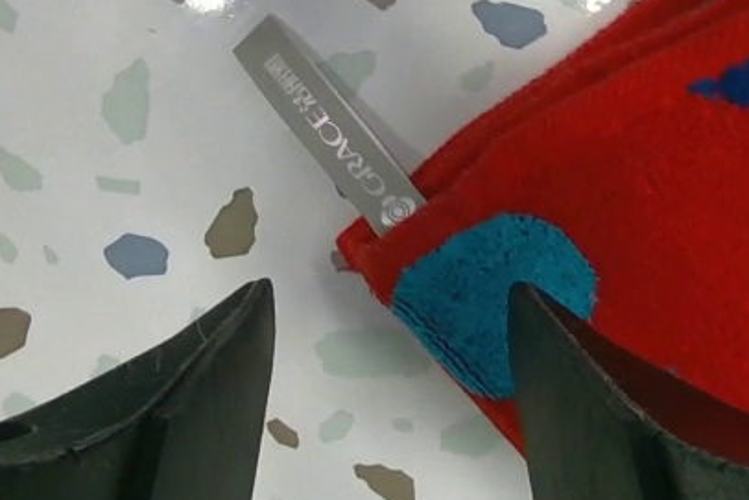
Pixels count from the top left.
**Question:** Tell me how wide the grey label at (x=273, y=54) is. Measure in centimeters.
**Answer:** 1.3 centimeters.

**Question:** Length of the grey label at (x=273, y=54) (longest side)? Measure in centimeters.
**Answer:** 5.2 centimeters.

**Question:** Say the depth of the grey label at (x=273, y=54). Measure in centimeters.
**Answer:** 15.8 centimeters.

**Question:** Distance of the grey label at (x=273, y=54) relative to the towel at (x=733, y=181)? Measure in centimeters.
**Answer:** 9.8 centimeters.

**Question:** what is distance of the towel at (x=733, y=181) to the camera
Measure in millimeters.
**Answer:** 140 millimeters.

